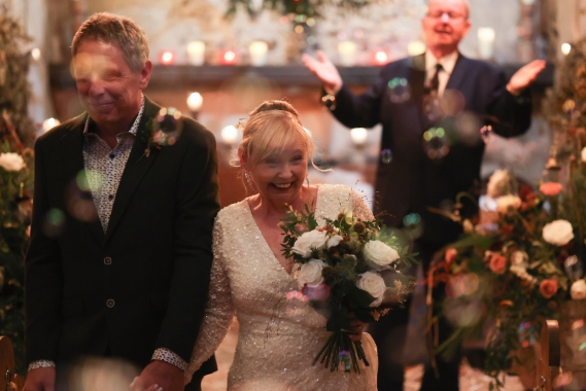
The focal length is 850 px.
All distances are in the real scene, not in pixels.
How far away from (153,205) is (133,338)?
429 mm

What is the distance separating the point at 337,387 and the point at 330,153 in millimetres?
4819

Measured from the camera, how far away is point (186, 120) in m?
2.81

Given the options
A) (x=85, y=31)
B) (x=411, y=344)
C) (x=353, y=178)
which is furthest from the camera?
(x=353, y=178)

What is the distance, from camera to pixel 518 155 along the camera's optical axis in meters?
7.23

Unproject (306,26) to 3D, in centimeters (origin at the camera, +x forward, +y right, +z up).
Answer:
(741, 12, 149)

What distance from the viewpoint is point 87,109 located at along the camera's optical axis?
275 centimetres

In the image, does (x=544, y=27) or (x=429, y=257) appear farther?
(x=544, y=27)

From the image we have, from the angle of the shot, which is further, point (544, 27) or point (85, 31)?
point (544, 27)

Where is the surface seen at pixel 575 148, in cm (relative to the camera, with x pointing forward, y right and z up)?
(474, 158, 26)

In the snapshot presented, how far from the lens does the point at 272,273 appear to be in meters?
2.81

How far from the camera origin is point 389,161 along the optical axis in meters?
4.68

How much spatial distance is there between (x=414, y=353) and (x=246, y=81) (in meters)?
3.11

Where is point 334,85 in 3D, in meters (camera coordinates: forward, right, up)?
(4.73, 0.23, 0.61)

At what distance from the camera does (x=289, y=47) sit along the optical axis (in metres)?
7.65

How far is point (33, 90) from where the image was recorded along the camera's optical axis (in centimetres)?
702

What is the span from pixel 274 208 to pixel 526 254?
164cm

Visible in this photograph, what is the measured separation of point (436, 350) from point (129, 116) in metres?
2.27

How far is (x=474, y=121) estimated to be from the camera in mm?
4576

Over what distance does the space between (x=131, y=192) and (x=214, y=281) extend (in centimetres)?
43

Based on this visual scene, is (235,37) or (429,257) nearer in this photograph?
(429,257)

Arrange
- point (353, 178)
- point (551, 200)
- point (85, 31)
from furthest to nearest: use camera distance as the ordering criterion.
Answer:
point (353, 178) > point (551, 200) > point (85, 31)

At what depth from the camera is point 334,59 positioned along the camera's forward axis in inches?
299
